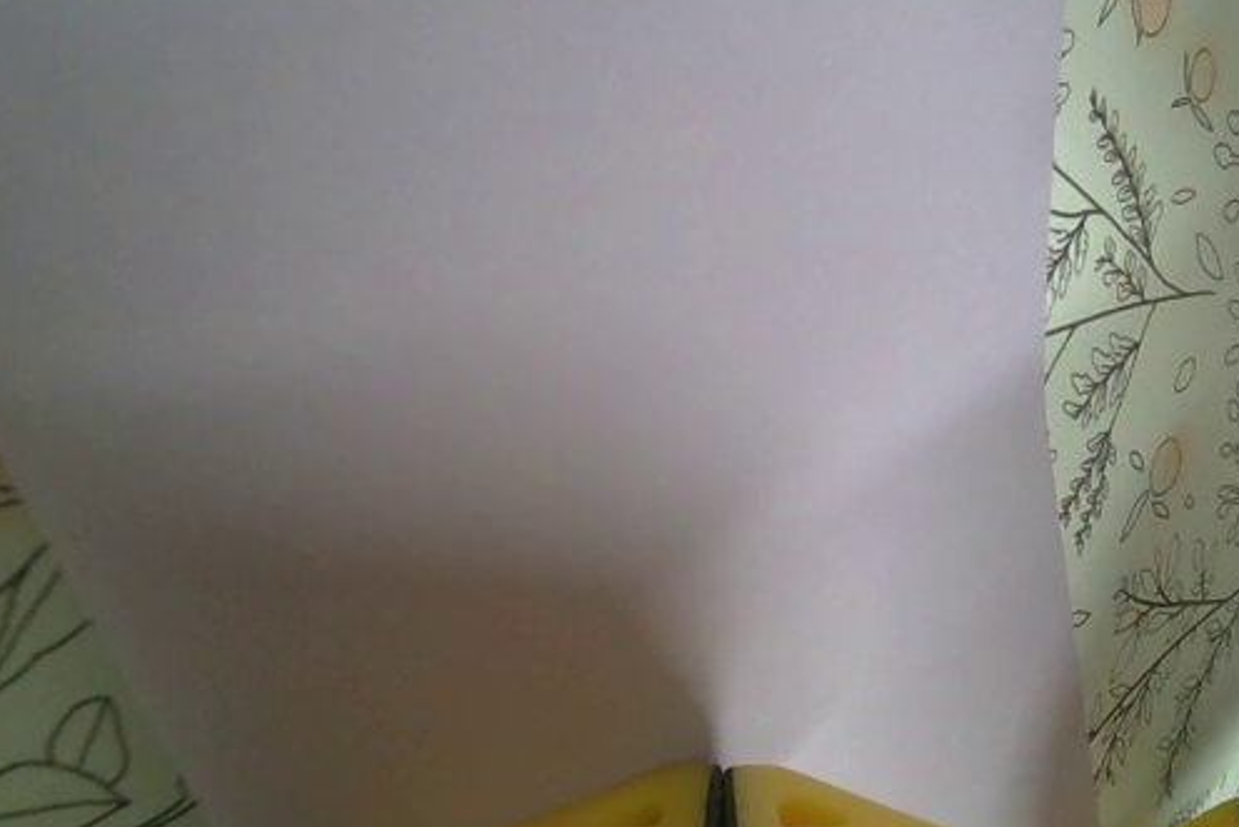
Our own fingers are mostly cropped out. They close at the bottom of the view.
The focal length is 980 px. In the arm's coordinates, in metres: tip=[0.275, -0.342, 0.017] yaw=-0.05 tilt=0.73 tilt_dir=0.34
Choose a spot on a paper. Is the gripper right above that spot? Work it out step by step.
Paper: pixel (473, 276)
Where the gripper would land: (708, 800)
Error right in the image ~ -0.023 m
Error up in the image ~ 0.051 m
Image right, in the arm's axes = (cos(yaw), sin(yaw)) = (cos(-0.05), sin(-0.05)) = (0.999, -0.050)
Image up, in the arm's axes = (-sin(yaw), cos(yaw)) = (0.050, 0.999)
Move = error right * image right + error up * image up = -0.023 * (0.999, -0.050) + 0.051 * (0.050, 0.999) = (-0.020, 0.052) m
Goal = tip + move = (0.275, -0.342) + (-0.020, 0.052) = (0.255, -0.290) m
Distance to move = sqrt((-0.020)**2 + 0.052**2) = 0.056 m
Lined up (within 0.02 m)? 0.056 >= 0.02, so no
